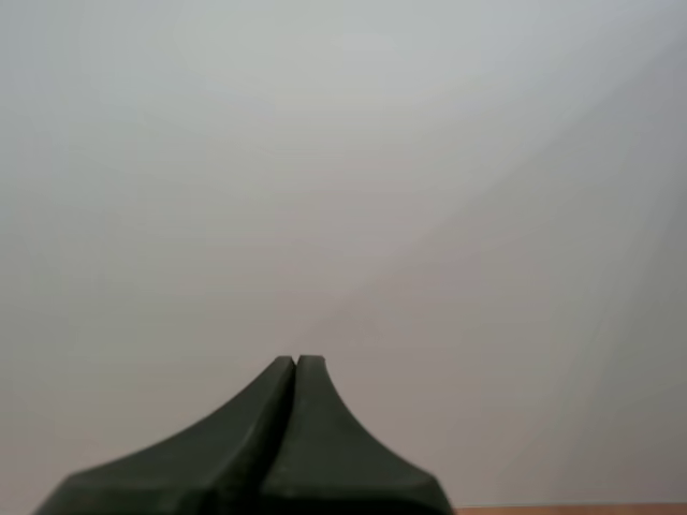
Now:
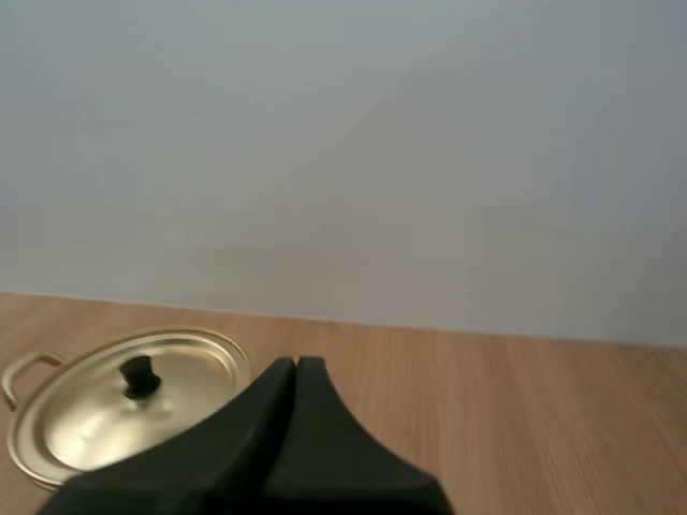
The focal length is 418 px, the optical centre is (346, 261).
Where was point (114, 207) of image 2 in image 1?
[65, 405]
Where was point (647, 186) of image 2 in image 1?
[552, 361]
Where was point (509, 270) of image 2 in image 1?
[452, 439]
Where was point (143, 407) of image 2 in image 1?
out of view
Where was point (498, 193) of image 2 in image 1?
[435, 374]
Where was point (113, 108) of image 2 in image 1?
[75, 315]
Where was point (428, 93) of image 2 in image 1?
[369, 298]
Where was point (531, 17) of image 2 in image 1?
[444, 242]
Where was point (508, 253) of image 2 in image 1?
[449, 424]
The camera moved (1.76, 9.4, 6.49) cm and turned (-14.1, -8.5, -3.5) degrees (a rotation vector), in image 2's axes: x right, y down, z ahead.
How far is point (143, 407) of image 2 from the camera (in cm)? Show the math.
Same point in image 1: out of view, so can't triangulate
Depth ≈ 30.4 cm
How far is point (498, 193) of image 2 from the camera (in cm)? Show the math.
Same point in image 1: (435, 374)
Lens distortion: small
With the camera's turn undone = (435, 374) rotated by (14.1, 8.5, 3.5) degrees = (494, 278)
Shift in y = 278 − 193 = 85 px
Pixels from centre = 278 − 261 = 17 px
Depth = (focal length × move down − pixels from centre × move ahead) / shift = (418 × 9.4 − 17 × 6.49) / 85 = (3929.2 − 110.33) / 85 = 3818.87 / 85 = 44.9 cm
